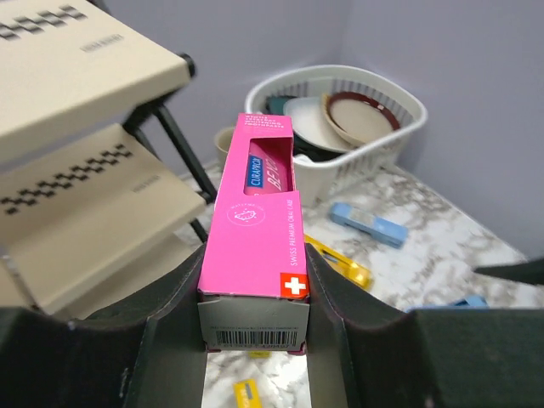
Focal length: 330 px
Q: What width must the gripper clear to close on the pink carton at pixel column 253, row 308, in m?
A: 0.036 m
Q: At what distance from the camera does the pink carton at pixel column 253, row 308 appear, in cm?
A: 10.9 cm
